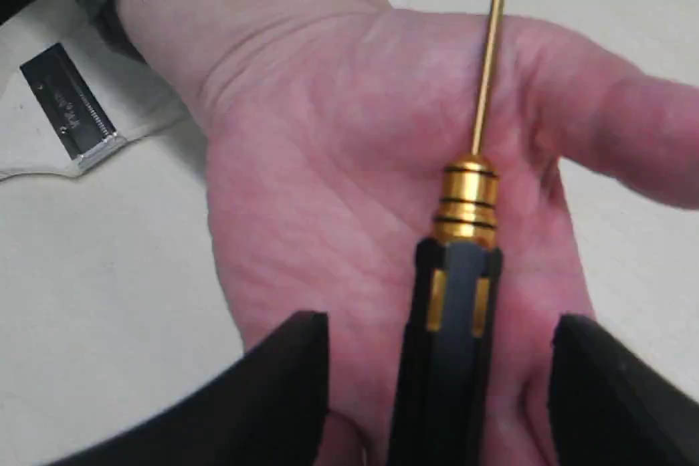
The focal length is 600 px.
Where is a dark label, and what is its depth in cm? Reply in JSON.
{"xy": [66, 106], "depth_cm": 35.1}
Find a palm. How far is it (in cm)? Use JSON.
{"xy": [322, 168], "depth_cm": 13.2}
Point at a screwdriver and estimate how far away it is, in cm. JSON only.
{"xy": [461, 201], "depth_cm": 11.7}
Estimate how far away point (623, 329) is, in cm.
25.4
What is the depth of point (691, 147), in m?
0.090
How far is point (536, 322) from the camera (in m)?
0.124
